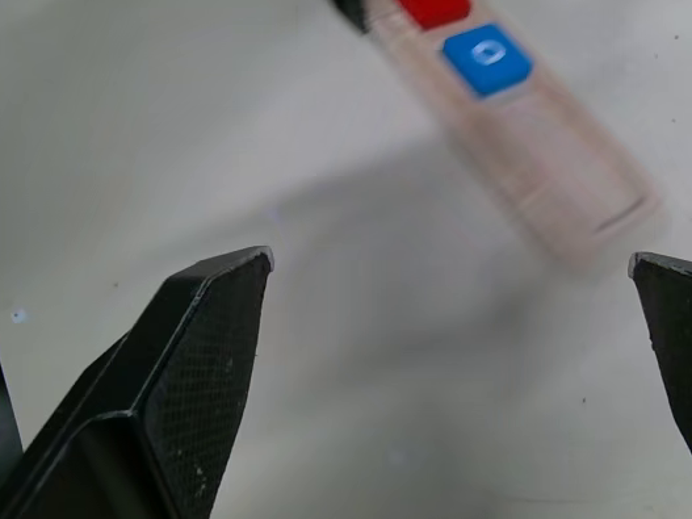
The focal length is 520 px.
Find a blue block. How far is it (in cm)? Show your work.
Location: (483, 54)
Endpoints: (466, 33), (511, 86)
Size in pixels = √((511 − 466)² + (86 − 33)²) = 70 px
Actual size ≈ 3.6 cm
Depth = focal length × actual size / size in pixels = 520 × 3.6 / 70 = 26.7 cm
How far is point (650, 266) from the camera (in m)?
0.096
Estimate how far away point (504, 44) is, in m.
0.261
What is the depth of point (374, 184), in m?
0.224
